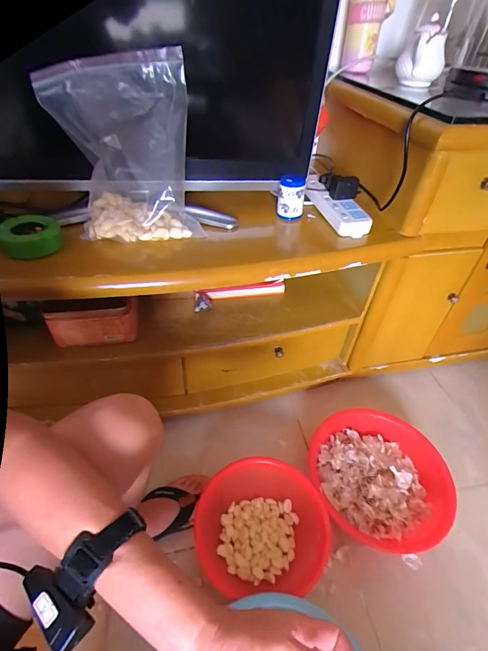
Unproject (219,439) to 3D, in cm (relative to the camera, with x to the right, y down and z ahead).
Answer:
(-7.0, 31.9, 95.8)

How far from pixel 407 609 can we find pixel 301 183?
2.871 ft

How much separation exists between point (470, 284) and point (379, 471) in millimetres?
510

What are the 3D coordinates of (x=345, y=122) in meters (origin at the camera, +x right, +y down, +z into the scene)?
(0.257, -0.516, 0.866)

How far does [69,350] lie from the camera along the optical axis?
2.443ft

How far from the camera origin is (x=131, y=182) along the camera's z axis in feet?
2.29

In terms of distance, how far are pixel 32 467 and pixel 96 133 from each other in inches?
22.01

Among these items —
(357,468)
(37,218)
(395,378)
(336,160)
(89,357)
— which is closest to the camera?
(37,218)

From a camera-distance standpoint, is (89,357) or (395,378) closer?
(89,357)

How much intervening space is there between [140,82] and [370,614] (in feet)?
3.49

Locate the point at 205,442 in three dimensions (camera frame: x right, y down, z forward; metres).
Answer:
(-0.108, 0.329, 0.960)

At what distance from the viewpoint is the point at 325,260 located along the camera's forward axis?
64.7 centimetres

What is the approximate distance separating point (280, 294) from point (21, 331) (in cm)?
63.7

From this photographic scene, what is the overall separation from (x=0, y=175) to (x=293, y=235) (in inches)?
24.68

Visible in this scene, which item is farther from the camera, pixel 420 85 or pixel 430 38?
pixel 420 85

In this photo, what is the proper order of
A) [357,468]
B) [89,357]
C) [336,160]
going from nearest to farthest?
[89,357]
[357,468]
[336,160]

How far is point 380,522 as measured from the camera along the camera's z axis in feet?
2.45

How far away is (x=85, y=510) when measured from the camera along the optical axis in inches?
12.08

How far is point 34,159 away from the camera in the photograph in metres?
0.68

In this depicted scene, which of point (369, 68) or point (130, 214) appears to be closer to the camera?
point (130, 214)

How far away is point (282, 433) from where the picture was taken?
93.4 cm

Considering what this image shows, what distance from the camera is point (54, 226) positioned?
621mm

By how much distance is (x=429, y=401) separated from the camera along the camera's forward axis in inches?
40.54
